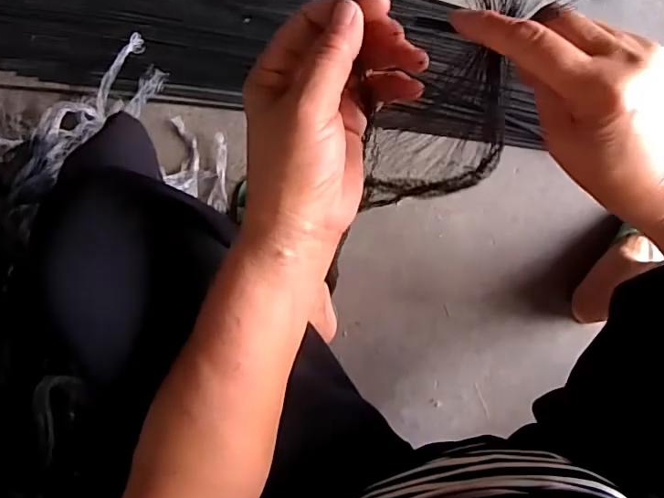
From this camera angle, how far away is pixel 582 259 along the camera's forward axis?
0.74m

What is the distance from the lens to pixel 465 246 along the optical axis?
732mm

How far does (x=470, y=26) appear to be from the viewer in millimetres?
239

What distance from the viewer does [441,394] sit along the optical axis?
0.74 m

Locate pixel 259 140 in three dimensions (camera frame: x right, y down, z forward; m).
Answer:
(-0.035, -0.052, 0.268)

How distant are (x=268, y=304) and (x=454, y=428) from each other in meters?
0.54

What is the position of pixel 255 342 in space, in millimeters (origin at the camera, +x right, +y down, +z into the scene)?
(-39, 49, 287)

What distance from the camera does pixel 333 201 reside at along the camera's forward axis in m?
0.28

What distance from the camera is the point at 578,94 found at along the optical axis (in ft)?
0.71

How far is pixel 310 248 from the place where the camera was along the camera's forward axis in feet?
0.92

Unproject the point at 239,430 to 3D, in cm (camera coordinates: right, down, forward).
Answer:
(-5.1, 10.2, 29.9)

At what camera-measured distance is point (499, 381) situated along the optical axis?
0.74 metres

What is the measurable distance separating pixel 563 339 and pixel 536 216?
0.18 meters

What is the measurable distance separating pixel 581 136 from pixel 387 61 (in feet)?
0.34

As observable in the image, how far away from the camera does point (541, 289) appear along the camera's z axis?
73.3 centimetres
